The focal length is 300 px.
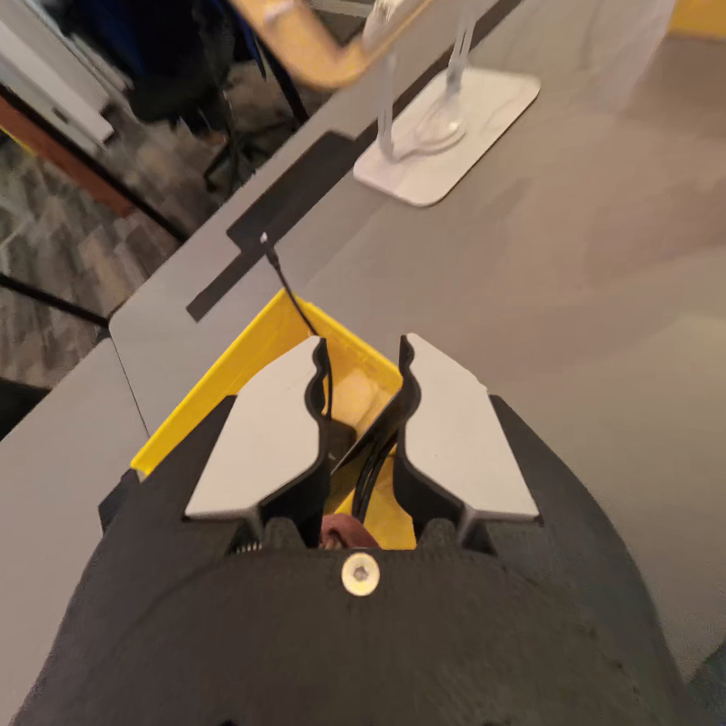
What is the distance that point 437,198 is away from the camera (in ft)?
1.261

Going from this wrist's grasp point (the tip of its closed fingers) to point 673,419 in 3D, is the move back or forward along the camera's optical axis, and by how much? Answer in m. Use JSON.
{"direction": "forward", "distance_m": 0.090}

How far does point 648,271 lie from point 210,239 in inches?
23.63

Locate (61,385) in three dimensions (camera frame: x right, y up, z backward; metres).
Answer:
(-0.541, -0.040, -0.546)

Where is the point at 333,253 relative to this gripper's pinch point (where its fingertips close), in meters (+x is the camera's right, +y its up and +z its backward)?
(-0.041, 0.139, -0.276)

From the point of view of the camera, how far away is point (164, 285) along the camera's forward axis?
53.2 centimetres

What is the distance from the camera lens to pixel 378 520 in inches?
10.90

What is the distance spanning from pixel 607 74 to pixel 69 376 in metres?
0.916

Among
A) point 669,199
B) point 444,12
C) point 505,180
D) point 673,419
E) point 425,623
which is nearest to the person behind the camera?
point 425,623

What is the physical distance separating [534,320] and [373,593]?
1.006ft

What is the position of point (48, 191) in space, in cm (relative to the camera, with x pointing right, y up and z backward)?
(-305.6, 166.1, -295.7)

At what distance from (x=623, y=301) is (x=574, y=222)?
0.330ft

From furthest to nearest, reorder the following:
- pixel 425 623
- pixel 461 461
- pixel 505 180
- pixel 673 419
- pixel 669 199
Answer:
1. pixel 505 180
2. pixel 669 199
3. pixel 673 419
4. pixel 461 461
5. pixel 425 623

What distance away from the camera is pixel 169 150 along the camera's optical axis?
7.698 ft

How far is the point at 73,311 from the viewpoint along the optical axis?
1.403m

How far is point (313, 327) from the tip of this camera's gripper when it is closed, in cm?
17.3

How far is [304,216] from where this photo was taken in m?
0.468

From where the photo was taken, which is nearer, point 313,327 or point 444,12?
point 313,327

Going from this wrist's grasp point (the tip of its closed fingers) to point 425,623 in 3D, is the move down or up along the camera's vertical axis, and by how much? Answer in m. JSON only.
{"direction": "down", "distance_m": 0.048}

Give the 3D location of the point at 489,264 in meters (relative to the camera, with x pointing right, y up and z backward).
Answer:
(0.138, 0.108, -0.331)

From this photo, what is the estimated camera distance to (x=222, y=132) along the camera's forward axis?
1987 mm

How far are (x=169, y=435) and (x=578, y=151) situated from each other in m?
0.520

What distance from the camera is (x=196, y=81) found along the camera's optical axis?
1.235 meters

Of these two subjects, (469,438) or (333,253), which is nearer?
(469,438)

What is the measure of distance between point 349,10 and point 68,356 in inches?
93.38

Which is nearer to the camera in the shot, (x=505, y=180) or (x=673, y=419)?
(x=673, y=419)

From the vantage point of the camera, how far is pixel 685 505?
0.702 feet
